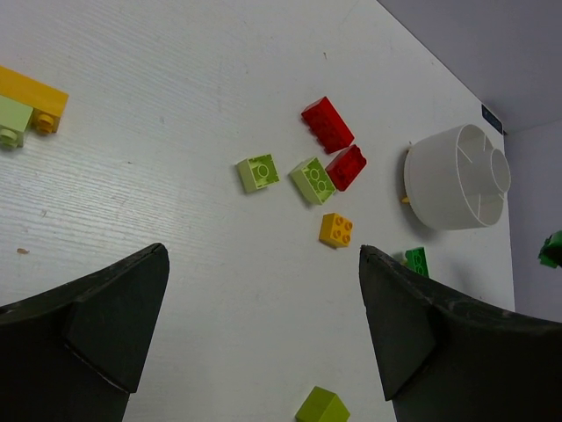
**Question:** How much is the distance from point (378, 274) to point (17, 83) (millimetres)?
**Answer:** The 3D distance between point (378, 274) and point (17, 83) comes to 253 mm.

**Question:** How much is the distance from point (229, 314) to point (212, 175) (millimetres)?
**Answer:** The 3D distance between point (229, 314) and point (212, 175) comes to 133 mm.

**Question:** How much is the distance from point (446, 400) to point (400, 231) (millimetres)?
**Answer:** The 3D distance between point (446, 400) and point (400, 231) comes to 458 mm.

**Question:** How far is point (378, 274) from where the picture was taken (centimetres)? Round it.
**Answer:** From the lens, point (378, 274) is about 12 cm away.

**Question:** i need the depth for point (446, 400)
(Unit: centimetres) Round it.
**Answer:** The range from the camera to point (446, 400) is 8 cm.

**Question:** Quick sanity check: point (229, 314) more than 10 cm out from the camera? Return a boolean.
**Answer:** true

